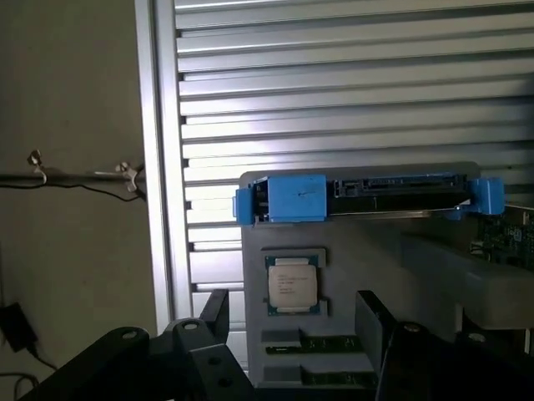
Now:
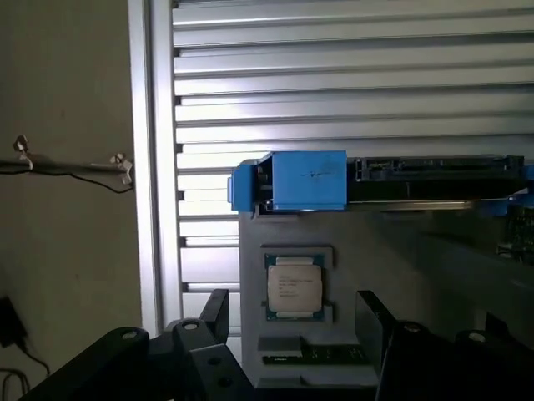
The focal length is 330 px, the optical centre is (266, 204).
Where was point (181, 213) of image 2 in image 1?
[189, 221]
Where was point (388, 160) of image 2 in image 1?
[359, 180]
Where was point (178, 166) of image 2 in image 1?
[186, 179]
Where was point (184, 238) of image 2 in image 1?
[193, 243]
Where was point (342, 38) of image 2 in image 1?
[329, 61]
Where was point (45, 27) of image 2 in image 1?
[47, 41]
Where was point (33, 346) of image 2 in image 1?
[43, 350]
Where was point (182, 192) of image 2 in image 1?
[189, 202]
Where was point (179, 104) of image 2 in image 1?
[185, 123]
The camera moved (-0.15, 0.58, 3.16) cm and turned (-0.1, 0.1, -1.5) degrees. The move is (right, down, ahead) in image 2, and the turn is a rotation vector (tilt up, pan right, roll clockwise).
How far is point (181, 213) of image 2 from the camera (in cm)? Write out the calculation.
Same point in image 1: (189, 221)
Lens distortion: small
With the camera's turn undone = (189, 221) rotated by (0.1, -0.1, 1.5) degrees = (188, 218)
Shift in x = 188 − 181 = 7 px, too small to triangulate
Depth by eye ≈ 28.2 cm
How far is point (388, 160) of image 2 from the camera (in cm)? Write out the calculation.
Same point in image 1: (359, 180)
Lens distortion: small
With the camera's turn undone = (359, 180) rotated by (0.1, -0.1, 1.5) degrees = (359, 182)
Shift in x = 359 − 388 = -29 px
Pixels from centre = 359 − 266 = 93 px
Depth = (focal length × move right − pixels from centre × move ahead) ÷ shift = (330 × (-0.15) − 93 × 3.16) ÷ (-29) = (-49.5 − 293.88) ÷ (-29) = -343.38 ÷ (-29) = 11.8 cm
